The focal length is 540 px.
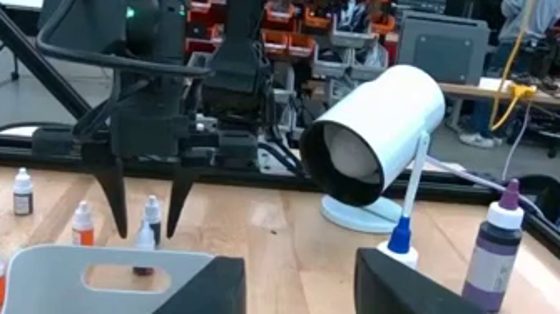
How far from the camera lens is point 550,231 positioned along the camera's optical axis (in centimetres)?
63.8

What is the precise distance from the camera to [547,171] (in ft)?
10.863

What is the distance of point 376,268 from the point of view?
95 millimetres

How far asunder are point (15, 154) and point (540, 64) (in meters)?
2.509

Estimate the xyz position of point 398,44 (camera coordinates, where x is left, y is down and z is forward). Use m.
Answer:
(-0.459, -0.439, 2.167)

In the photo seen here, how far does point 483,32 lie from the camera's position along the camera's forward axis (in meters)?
2.133

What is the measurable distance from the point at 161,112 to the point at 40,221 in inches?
9.70

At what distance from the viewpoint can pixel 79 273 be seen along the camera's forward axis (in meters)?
0.349

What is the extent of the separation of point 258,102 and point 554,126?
3646mm

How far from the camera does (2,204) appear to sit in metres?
0.562

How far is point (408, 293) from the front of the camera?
84 mm

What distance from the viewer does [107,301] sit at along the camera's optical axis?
35.5 cm

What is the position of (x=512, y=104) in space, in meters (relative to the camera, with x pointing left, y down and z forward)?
(-0.896, -0.202, 2.161)

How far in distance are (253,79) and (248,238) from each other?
19.0cm

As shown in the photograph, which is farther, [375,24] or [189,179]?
[375,24]

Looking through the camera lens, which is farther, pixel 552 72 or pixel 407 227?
pixel 552 72
